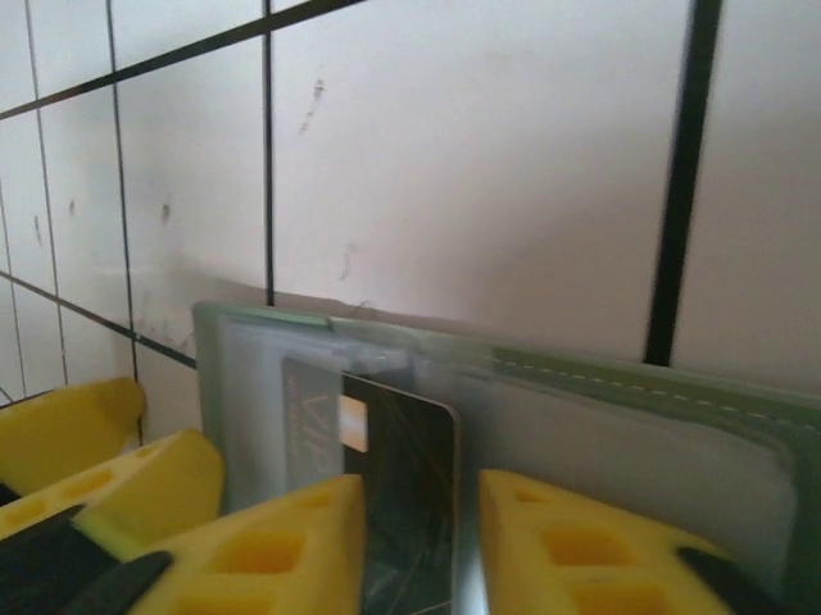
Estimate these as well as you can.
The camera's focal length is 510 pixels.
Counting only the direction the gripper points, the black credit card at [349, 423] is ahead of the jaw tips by 2.5 centimetres.
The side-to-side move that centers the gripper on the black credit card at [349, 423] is 1.6 centimetres to the left.
